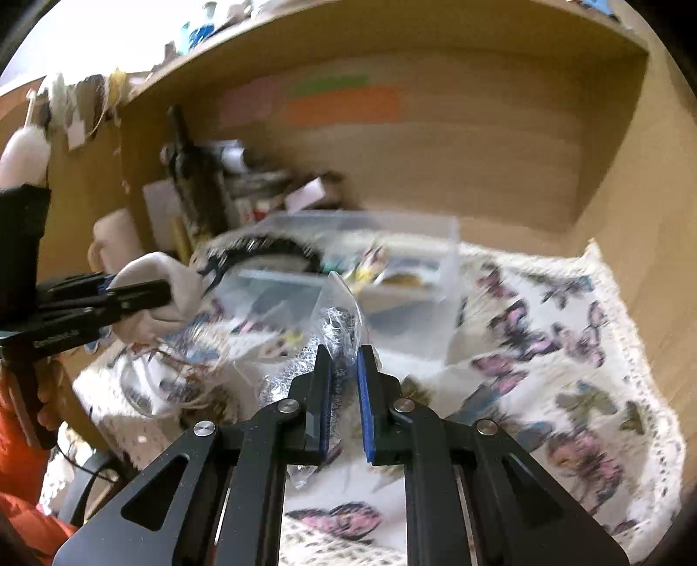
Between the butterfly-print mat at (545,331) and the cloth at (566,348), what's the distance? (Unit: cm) 3.2cm.
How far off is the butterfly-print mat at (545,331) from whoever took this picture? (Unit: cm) 21.5cm.
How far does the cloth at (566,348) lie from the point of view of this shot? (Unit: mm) 194mm.
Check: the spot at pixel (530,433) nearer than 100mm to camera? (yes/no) No.
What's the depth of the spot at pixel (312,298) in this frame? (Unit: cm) 22.7cm.
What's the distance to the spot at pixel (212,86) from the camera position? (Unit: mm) 375mm.
